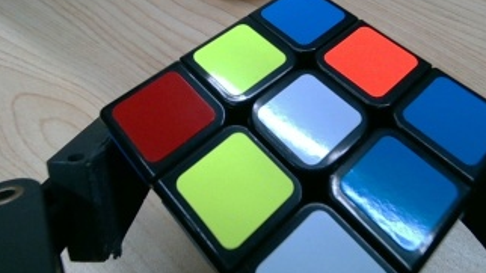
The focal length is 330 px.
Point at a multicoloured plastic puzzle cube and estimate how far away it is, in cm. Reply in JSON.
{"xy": [308, 139], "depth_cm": 6.6}
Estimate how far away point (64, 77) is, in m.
0.16
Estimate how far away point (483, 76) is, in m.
0.16
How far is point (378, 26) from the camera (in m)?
0.18
